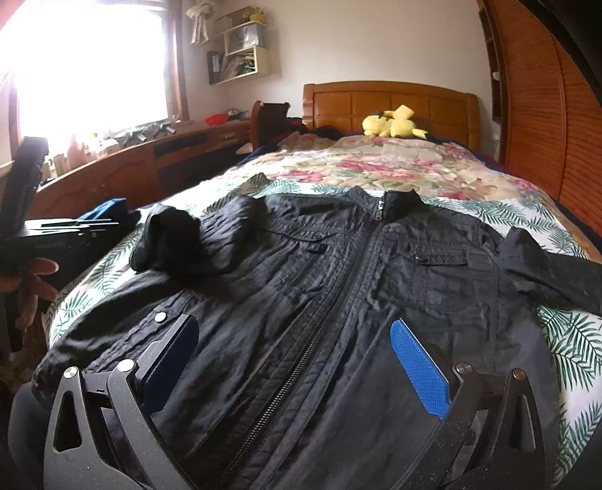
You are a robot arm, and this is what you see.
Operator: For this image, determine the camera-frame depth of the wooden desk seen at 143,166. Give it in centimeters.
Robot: 102.4cm
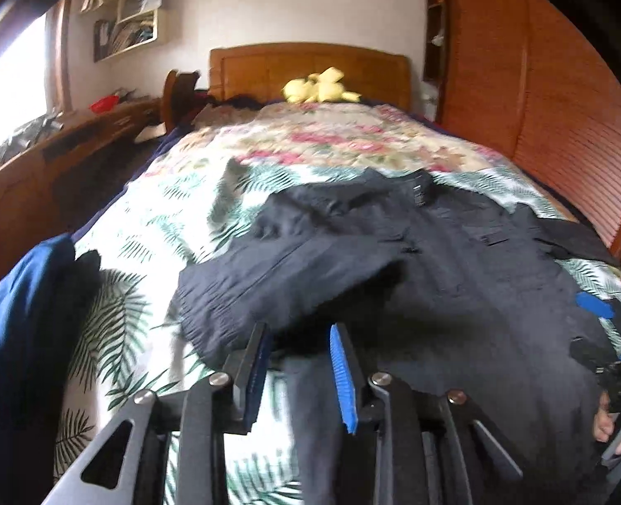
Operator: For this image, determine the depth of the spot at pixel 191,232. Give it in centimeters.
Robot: 35.1cm
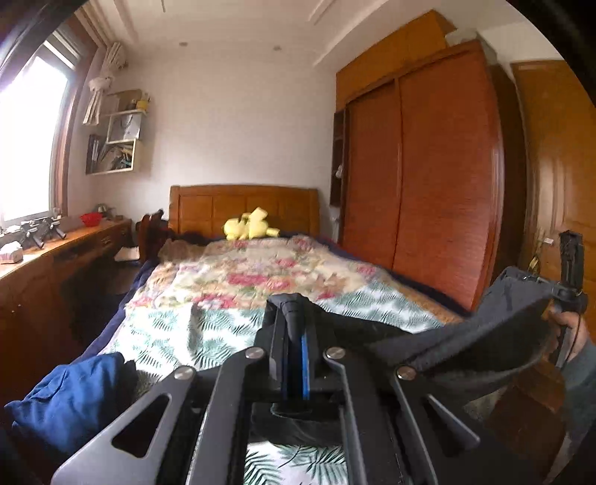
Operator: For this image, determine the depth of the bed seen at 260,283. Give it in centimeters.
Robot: 120.2cm
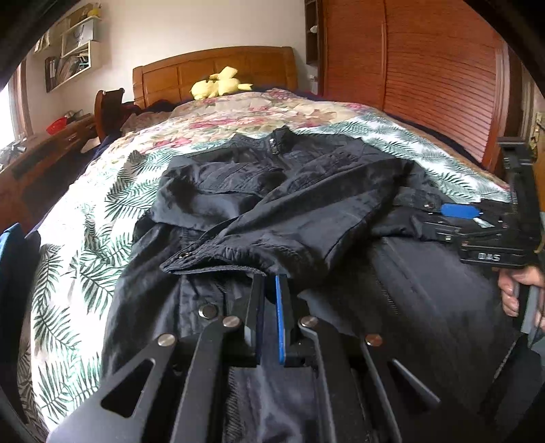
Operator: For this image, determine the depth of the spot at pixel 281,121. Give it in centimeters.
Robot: 77.8cm
